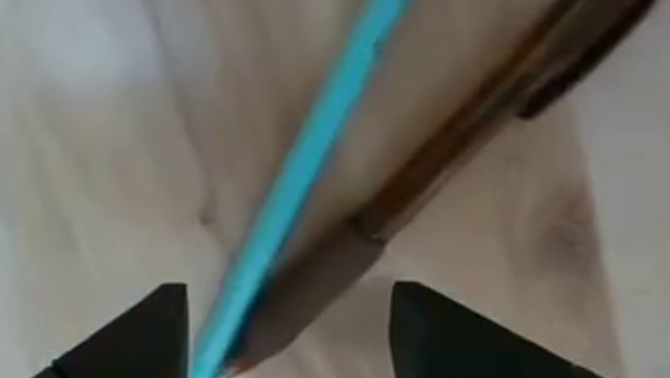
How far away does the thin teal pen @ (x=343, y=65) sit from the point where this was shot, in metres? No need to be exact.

The depth is 0.14 m.

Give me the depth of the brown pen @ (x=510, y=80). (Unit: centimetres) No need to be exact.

I'd say 14 cm.

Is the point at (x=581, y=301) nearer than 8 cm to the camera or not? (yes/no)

No.

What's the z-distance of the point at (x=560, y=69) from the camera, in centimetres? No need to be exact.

14 cm, roughly.

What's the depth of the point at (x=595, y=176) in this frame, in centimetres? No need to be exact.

I'd say 15 cm.

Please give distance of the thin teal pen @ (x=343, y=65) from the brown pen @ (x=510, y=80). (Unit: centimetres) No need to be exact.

Roughly 3 cm.

